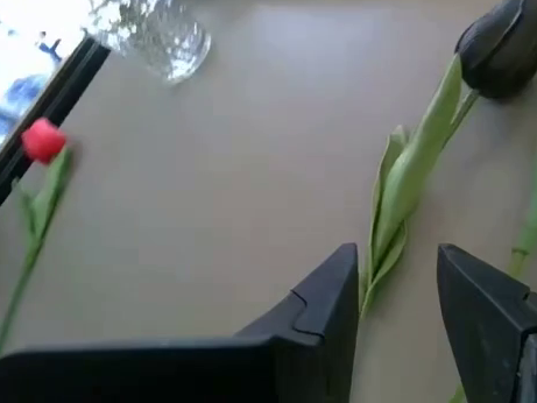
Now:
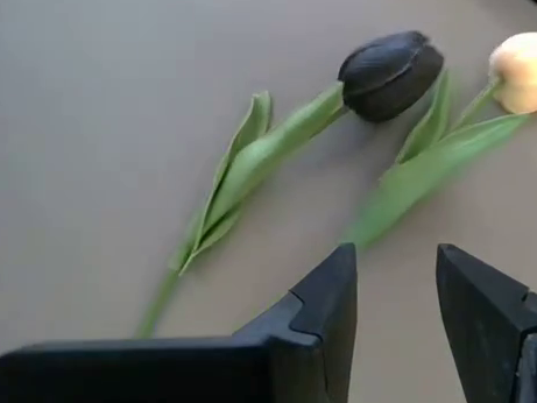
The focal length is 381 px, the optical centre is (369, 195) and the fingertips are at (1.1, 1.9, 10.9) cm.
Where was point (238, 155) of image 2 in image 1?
[387, 177]
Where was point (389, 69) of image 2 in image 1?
[502, 24]
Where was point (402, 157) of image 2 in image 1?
out of view
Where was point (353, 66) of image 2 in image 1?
[467, 39]
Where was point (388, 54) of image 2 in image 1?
[497, 13]
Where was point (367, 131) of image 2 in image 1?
[509, 112]
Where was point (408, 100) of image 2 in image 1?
[535, 51]
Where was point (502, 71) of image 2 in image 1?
out of view
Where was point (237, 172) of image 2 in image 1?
[388, 192]
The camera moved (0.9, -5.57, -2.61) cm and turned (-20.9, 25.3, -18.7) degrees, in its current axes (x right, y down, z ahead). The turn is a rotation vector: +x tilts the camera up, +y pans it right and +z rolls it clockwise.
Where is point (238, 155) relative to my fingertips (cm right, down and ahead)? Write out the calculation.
In image 1: (387, 177)
Lens distortion: small
Without the rotation = (387, 177) rotated by (20.9, -25.3, 18.7) degrees = (237, -2)
Disparity in y = -2 - 155 = -157 px
Pixels from centre = -2 - 195 = -197 px
Depth = (focal length * move down - pixels from centre * move ahead) / disparity = (381 * (-5.57) - (-197) * (-2.61)) / (-157) = (-2122.17 - 514.17) / (-157) = -2636.34 / (-157) = 16.8 cm
Right of the camera = (x - centre x) * depth / focal length = (238 - 369) * 16.8 / 381 = -5.8 cm
Down from the camera = (y - centre y) * depth / focal length = (155 - 195) * 16.8 / 381 = -1.8 cm
Offset = (right, down, depth) - fingertips = (-5.8, -1.8, 16.8) - (1.1, 1.9, 10.9) = (-6.9, -3.7, 5.9) cm
If I closed now, would that point be between the fingertips? no
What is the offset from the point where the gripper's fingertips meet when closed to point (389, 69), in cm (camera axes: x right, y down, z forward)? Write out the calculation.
In image 1: (502, 24)
Lens distortion: small
Without the rotation = (502, 24) rotated by (20.9, -25.3, 18.7) degrees = (419, -118)
Disparity in y = -118 - 69 = -187 px
Pixels from centre = -118 - 195 = -313 px
Depth = (focal length * move down - pixels from centre * move ahead) / disparity = (381 * (-5.57) - (-313) * (-2.61)) / (-187) = (-2122.17 - 816.93) / (-187) = -2939.1 / (-187) = 15.7 cm
Right of the camera = (x - centre x) * depth / focal length = (389 - 369) * 15.7 / 381 = 0.8 cm
Down from the camera = (y - centre y) * depth / focal length = (69 - 195) * 15.7 / 381 = -5.2 cm
Offset = (right, down, depth) - fingertips = (0.8, -5.2, 15.7) - (1.1, 1.9, 10.9) = (-0.3, -7.1, 4.8) cm
If I closed now, would that point be between the fingertips? no
